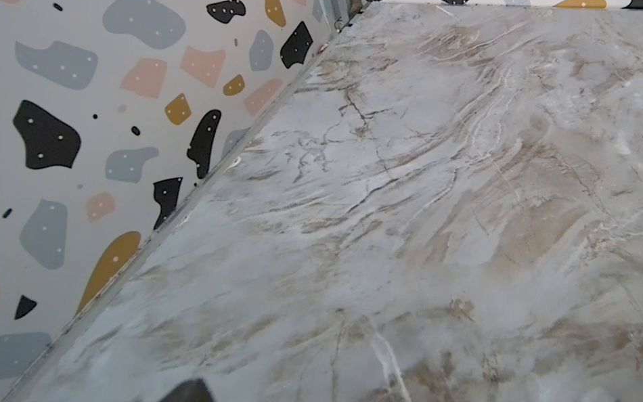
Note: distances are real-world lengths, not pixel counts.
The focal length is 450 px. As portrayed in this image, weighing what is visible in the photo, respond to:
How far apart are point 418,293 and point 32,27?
266 millimetres

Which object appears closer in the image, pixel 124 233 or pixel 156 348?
pixel 156 348

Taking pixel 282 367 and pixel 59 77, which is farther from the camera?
pixel 59 77

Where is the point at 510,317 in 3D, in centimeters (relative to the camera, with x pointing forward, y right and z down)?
(20.4, 8.8, 5.2)

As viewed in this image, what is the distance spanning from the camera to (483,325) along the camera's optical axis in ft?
0.675

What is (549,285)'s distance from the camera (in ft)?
0.677

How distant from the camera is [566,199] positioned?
0.773ft

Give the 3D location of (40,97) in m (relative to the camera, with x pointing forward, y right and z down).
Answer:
(0.319, -0.160, -0.061)

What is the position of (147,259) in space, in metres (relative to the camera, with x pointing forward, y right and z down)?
(0.305, -0.095, 0.030)

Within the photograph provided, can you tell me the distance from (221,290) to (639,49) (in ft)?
1.116

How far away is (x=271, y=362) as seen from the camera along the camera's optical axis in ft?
0.760

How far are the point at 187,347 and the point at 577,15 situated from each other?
38.5 centimetres

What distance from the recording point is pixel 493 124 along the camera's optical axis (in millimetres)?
296

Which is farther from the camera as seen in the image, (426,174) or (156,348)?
(426,174)

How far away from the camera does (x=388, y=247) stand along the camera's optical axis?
25.5cm

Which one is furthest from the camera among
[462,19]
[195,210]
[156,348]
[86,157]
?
[462,19]

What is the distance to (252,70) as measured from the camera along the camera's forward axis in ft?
1.496

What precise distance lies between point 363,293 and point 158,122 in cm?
22.6

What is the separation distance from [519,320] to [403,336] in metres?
0.055

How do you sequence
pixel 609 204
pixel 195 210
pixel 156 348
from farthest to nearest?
pixel 195 210
pixel 156 348
pixel 609 204

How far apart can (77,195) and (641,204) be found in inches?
13.81

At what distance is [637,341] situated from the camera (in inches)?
6.91

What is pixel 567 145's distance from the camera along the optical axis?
26.2 centimetres
